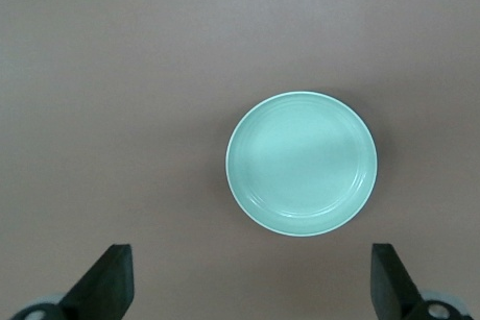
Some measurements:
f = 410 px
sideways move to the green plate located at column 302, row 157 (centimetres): 4.1 right
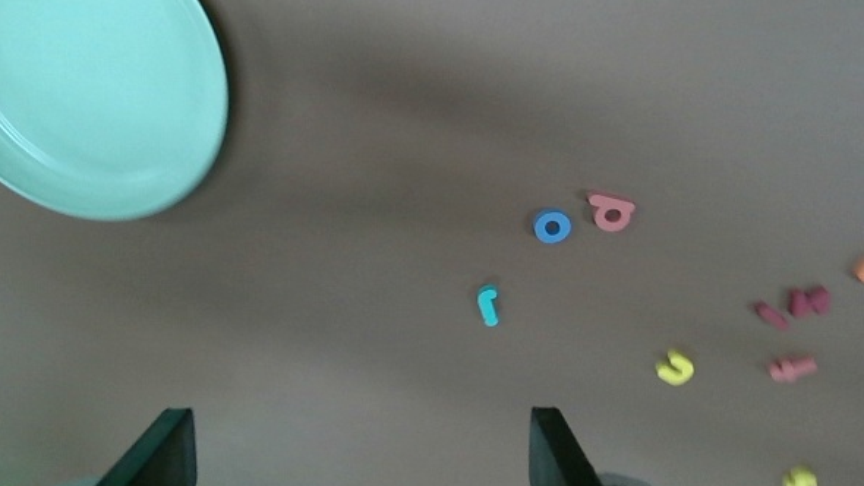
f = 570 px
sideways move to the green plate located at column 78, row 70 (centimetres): 20.2 left
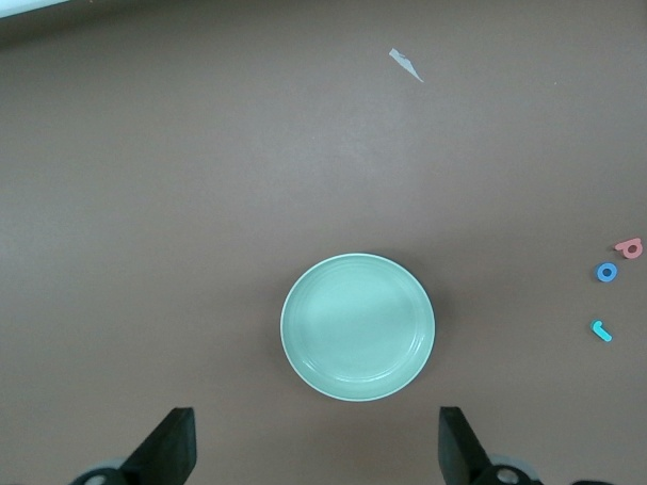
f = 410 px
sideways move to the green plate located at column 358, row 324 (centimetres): 2.9 right
